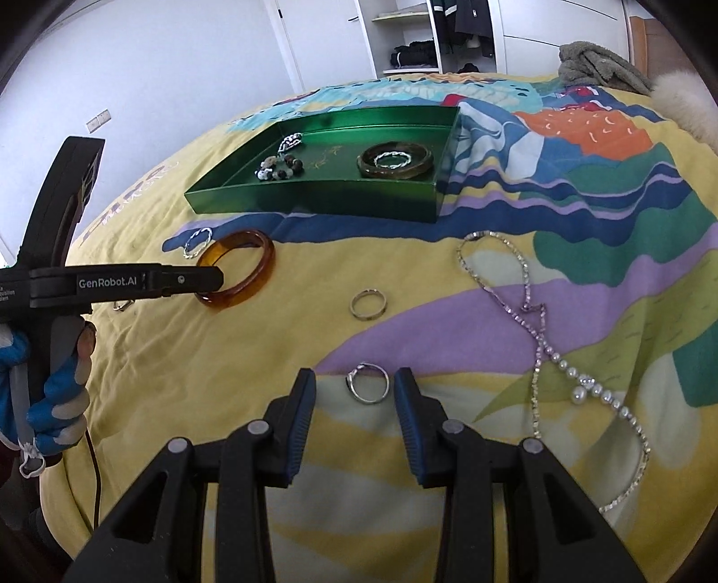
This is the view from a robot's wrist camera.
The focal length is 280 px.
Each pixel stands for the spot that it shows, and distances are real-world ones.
- how far away is point (273, 261) from point (196, 316)
Tell me briefly.
- distance from point (196, 316) to point (273, 261) is roughly 7.5cm
- Give the depth of point (409, 154) relative to the camera. Tell me briefly.
- From the lens, point (409, 154) is about 25.5cm away.
- Between point (321, 92) and point (264, 142), how far is it? Tell me briefly.
- Between point (264, 142) and point (321, 92), the distance is 52.8cm.
- Say the depth of point (494, 296). Tell me briefly.
- Point (494, 296) sits 13.2cm from the camera.
- How much is the distance from point (270, 84) to point (494, 296)? Use a full sentence.
- In the real scene, point (270, 84) and point (494, 296) are separated by 270.4cm, point to point.
